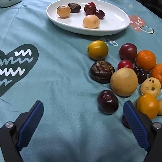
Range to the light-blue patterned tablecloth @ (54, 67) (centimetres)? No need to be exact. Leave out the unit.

20

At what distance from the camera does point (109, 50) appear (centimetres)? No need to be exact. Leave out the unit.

25

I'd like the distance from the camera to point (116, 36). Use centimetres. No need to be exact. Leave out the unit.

29

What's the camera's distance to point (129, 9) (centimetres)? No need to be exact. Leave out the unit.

42

